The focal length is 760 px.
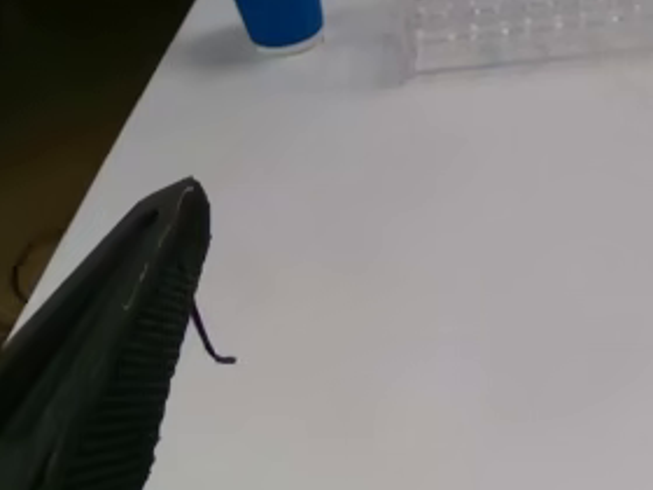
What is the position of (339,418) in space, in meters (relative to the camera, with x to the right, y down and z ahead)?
(0.007, 0.078, 0.341)

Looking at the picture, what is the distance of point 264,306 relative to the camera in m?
0.401

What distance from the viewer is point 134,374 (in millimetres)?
93

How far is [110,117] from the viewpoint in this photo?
2148 mm

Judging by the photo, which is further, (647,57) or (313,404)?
(647,57)

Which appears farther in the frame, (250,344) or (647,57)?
(647,57)

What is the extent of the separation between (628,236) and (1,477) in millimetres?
355

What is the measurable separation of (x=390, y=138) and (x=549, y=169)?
10.6 cm

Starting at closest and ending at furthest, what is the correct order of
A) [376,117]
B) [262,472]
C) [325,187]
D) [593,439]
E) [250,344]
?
[593,439] → [262,472] → [250,344] → [325,187] → [376,117]

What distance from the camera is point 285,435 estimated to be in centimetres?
34.3

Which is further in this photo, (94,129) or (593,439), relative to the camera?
(94,129)

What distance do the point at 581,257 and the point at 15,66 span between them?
2.455m

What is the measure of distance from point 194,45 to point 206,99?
0.089 meters

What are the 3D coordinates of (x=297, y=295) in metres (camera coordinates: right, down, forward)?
(-0.014, 0.026, 0.402)

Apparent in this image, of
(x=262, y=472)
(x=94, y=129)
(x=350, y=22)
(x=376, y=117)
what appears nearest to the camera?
(x=262, y=472)

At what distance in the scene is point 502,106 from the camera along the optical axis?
48.0 cm

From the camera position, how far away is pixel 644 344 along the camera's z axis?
1.077 ft

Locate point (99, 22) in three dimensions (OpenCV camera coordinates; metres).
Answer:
(-0.745, -0.743, 2.612)

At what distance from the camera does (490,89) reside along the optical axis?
1.619ft

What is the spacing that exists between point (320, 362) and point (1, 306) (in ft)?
4.828

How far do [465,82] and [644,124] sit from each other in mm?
127

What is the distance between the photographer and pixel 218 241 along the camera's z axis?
447 millimetres

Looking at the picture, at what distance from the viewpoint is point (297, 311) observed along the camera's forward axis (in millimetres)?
394
